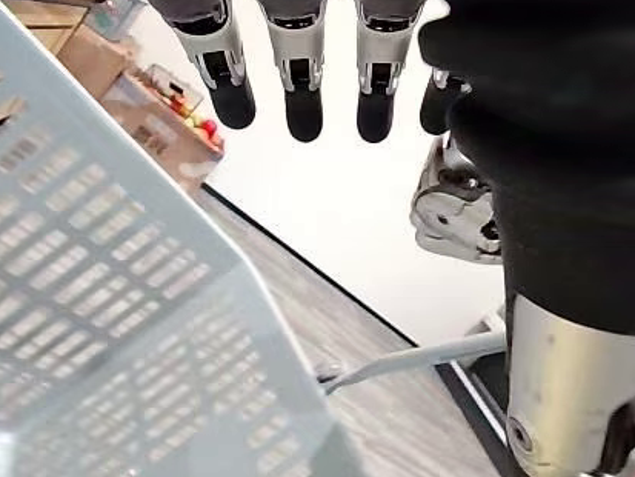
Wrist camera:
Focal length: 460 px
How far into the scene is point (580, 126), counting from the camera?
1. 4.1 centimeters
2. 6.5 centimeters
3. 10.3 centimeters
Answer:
2. 6.5 centimeters
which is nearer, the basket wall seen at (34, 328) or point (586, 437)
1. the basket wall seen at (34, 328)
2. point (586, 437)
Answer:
2. point (586, 437)
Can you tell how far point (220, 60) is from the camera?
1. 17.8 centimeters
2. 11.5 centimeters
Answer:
1. 17.8 centimeters
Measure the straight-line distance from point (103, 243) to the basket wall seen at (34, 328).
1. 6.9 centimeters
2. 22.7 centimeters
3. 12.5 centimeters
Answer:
1. 6.9 centimeters
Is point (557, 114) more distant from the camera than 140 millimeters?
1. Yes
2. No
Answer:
2. No
